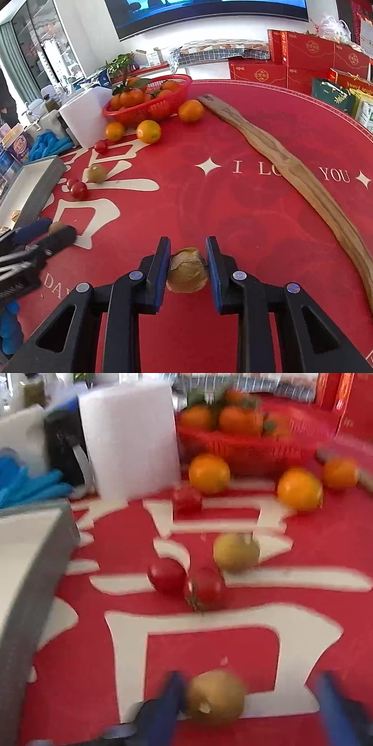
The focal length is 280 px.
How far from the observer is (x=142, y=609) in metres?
0.159

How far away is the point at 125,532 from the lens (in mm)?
211

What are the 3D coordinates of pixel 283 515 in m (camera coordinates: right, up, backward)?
(0.077, 0.038, -0.216)

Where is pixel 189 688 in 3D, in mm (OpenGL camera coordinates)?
(0, -52, -105)

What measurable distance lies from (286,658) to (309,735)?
4.2cm

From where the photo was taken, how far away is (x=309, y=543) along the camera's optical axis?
0.625ft

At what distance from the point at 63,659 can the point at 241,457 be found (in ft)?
0.666

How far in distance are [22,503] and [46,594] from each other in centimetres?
12.8

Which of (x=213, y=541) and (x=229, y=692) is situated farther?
(x=213, y=541)

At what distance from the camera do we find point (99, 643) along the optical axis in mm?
145

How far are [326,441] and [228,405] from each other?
0.100m

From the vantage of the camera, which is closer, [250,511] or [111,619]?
[111,619]

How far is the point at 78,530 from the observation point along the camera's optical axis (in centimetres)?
22.1

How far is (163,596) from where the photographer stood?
0.165 m

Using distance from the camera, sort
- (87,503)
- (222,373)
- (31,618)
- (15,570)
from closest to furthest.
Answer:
(31,618)
(15,570)
(87,503)
(222,373)

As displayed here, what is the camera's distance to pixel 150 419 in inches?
8.10

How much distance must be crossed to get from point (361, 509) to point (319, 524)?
63 millimetres

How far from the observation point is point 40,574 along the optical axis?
0.509 feet

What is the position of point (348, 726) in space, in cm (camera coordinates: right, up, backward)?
(4.7, -4.9, -6.1)

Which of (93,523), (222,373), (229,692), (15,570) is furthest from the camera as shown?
(222,373)

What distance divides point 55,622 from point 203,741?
11.2 cm

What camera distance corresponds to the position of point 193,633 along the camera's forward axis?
0.145m

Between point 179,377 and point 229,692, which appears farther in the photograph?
point 179,377
